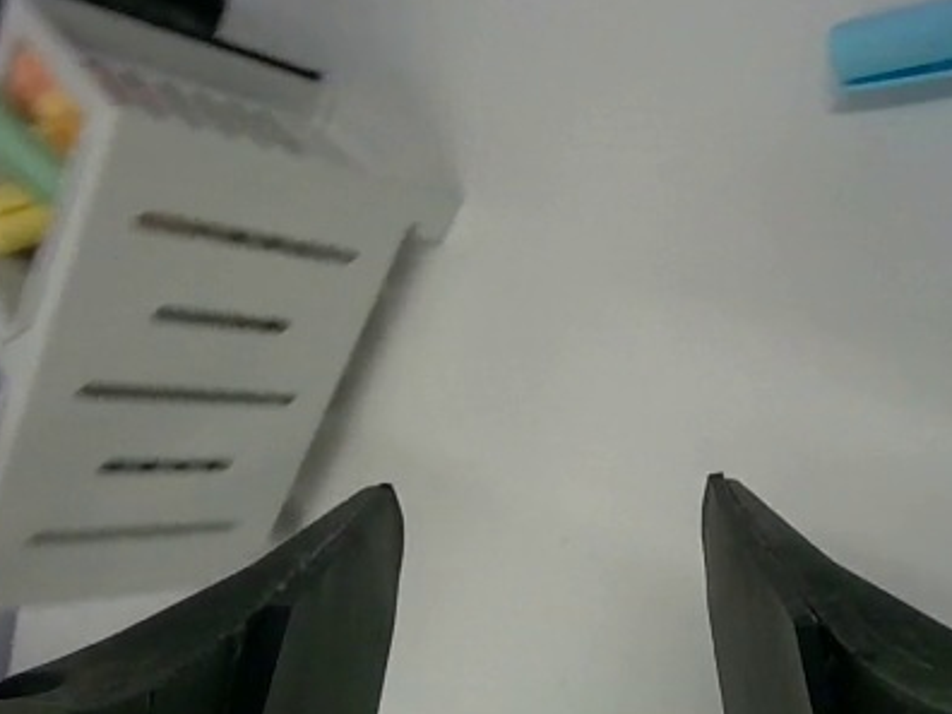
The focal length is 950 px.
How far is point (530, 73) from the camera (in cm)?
34.1
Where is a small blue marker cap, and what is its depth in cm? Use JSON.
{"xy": [950, 37], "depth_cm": 22.6}
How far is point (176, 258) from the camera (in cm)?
29.5
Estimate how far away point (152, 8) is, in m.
0.439
